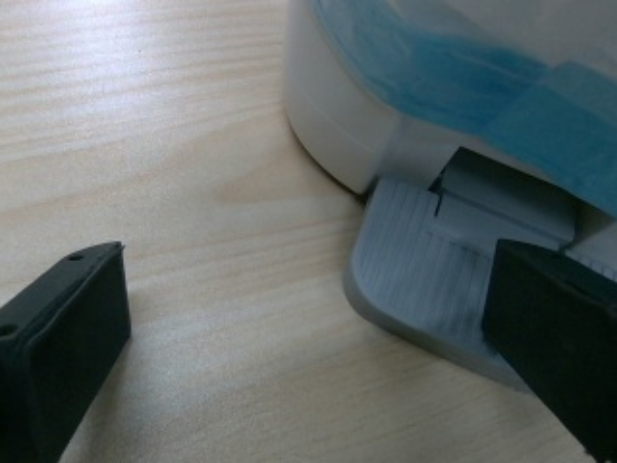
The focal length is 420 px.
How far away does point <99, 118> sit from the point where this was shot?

13.4 cm

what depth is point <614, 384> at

6.6 cm

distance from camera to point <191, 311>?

10.9 cm

